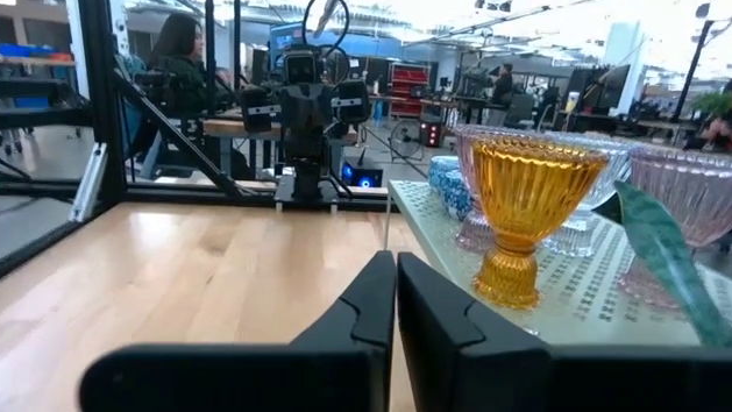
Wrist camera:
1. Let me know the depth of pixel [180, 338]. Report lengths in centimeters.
36.7
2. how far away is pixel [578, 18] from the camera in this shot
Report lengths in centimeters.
444.4
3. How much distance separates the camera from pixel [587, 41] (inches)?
176.9
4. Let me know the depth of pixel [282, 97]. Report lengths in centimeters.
55.8
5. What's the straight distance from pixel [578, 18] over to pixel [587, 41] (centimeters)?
28.9
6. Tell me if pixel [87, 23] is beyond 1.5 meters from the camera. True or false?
False
